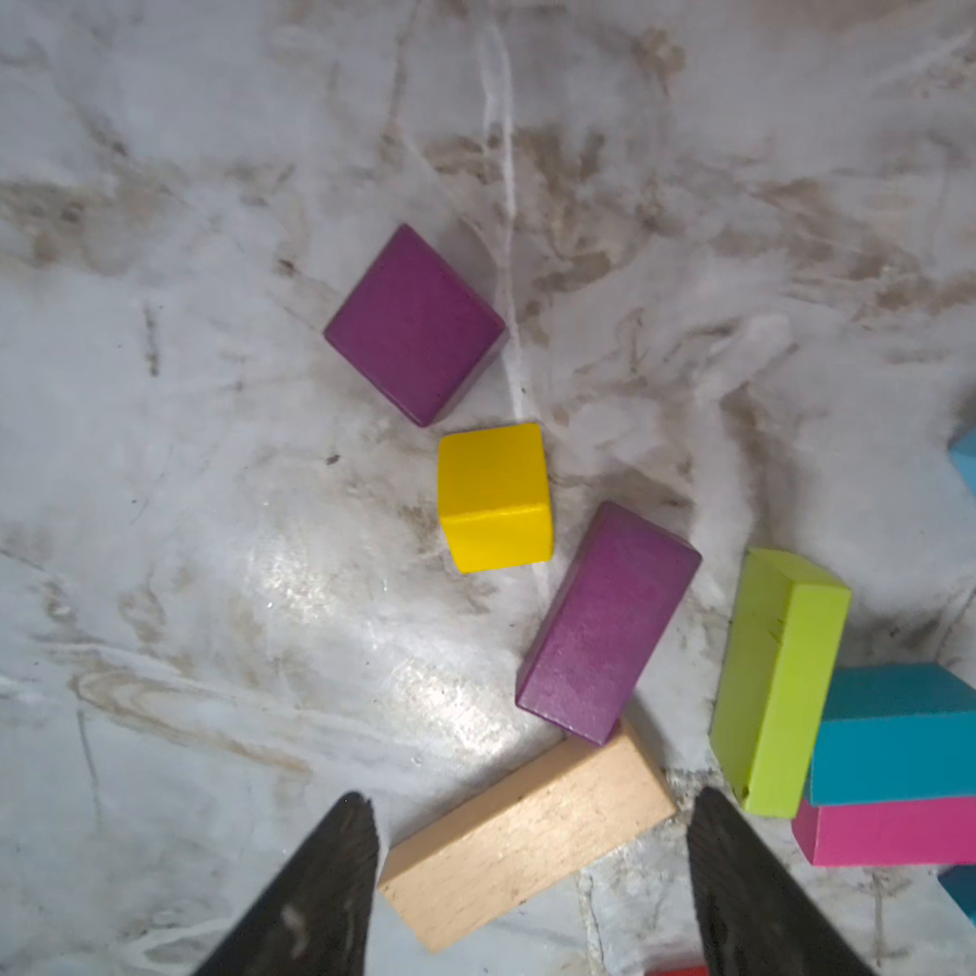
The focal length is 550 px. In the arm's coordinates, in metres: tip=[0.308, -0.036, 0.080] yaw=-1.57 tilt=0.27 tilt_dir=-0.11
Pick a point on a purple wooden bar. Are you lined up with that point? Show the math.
Purple wooden bar: at (607, 622)
Where the gripper would land: (527, 657)
Offset right in the picture ≈ 0.022 m
Offset up in the picture ≈ 0.010 m
Picture right, in the arm's axes = (cos(yaw), sin(yaw)) = (cos(-1.57), sin(-1.57)) = (0.001, -1.000)
Picture up, in the arm's axes = (-sin(yaw), cos(yaw)) = (1.000, 0.001)
Move = offset right * picture right + offset up * picture up = 0.022 * (0.001, -1.000) + 0.010 * (1.000, 0.001) = (0.010, -0.022) m
Goal = tip + move = (0.308, -0.036) + (0.010, -0.022) = (0.318, -0.058) m
Distance to move = sqrt(0.010^2 + (-0.022)^2) = 0.024 m
Lined up (within 0.02 m)? 0.024 >= 0.02, so no
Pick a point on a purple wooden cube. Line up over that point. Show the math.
Purple wooden cube: at (413, 324)
Where the gripper would land: (527, 657)
Offset right in the picture ≈ -0.025 m
Offset up in the picture ≈ 0.081 m
Picture right, in the arm's axes = (cos(yaw), sin(yaw)) = (cos(-1.57), sin(-1.57)) = (0.001, -1.000)
Picture up, in the arm's axes = (-sin(yaw), cos(yaw)) = (1.000, 0.001)
Move = offset right * picture right + offset up * picture up = -0.025 * (0.001, -1.000) + 0.081 * (1.000, 0.001) = (0.081, 0.025) m
Goal = tip + move = (0.308, -0.036) + (0.081, 0.025) = (0.389, -0.011) m
Distance to move = sqrt(0.081^2 + 0.025^2) = 0.085 m
Lined up to begin with (within 0.02 m)? 0.085 >= 0.02, so no
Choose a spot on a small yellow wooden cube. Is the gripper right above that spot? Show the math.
Small yellow wooden cube: at (495, 497)
Where the gripper would land: (527, 657)
Offset right in the picture ≈ -0.008 m
Offset up in the picture ≈ 0.043 m
Picture right, in the arm's axes = (cos(yaw), sin(yaw)) = (cos(-1.57), sin(-1.57)) = (0.001, -1.000)
Picture up, in the arm's axes = (-sin(yaw), cos(yaw)) = (1.000, 0.001)
Move = offset right * picture right + offset up * picture up = -0.008 * (0.001, -1.000) + 0.043 * (1.000, 0.001) = (0.043, 0.008) m
Goal = tip + move = (0.308, -0.036) + (0.043, 0.008) = (0.351, -0.028) m
Distance to move = sqrt(0.043^2 + 0.008^2) = 0.044 m
Lined up (within 0.02 m)? 0.044 >= 0.02, so no
